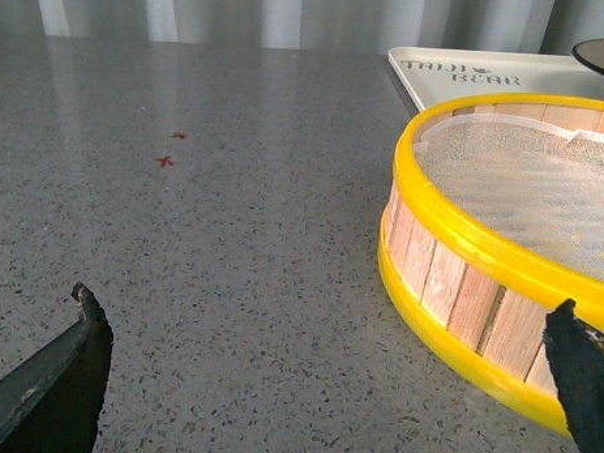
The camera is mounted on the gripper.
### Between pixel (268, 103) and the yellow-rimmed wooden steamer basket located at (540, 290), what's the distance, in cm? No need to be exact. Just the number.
36

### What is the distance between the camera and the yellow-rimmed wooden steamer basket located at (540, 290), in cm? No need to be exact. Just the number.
19

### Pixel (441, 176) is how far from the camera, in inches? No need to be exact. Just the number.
12

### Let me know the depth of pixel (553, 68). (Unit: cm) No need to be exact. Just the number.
68

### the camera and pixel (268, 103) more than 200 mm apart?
Yes.

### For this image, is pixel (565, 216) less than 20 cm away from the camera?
No.

